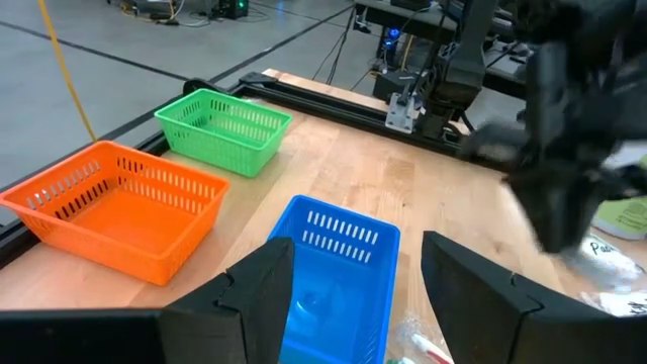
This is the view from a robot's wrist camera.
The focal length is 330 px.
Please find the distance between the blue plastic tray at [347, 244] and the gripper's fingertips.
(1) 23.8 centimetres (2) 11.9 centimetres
1

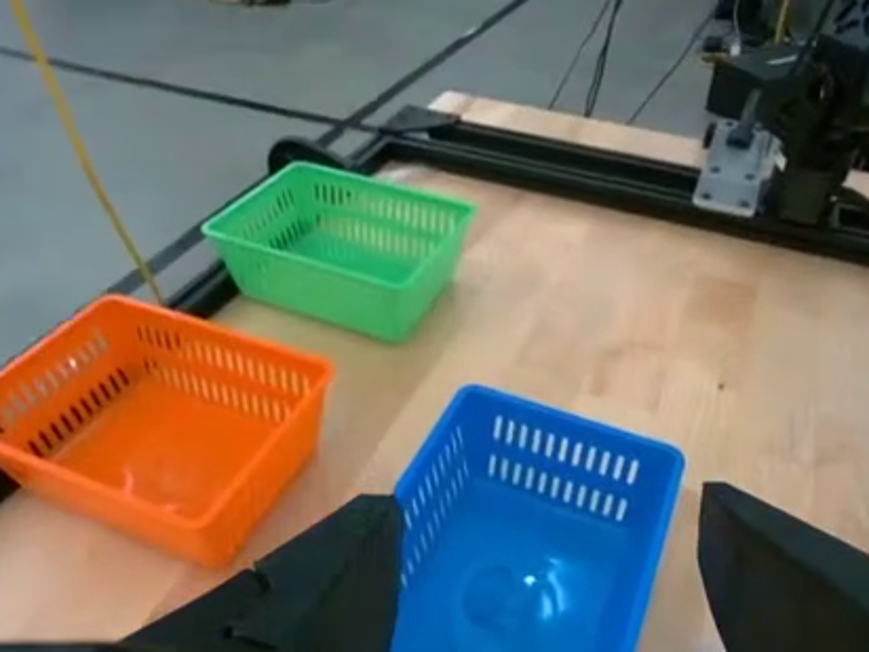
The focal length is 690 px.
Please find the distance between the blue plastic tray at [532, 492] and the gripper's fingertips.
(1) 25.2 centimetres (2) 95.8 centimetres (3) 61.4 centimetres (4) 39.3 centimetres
1

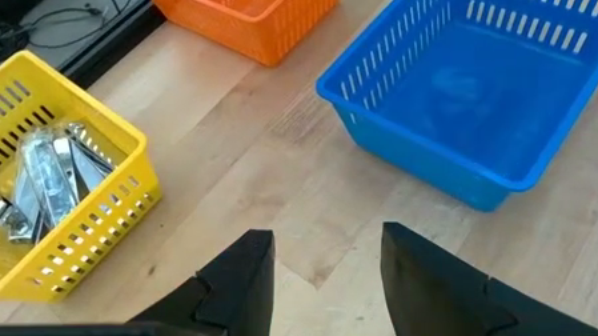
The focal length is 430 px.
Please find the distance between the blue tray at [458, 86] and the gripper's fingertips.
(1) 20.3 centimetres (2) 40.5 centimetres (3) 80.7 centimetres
1

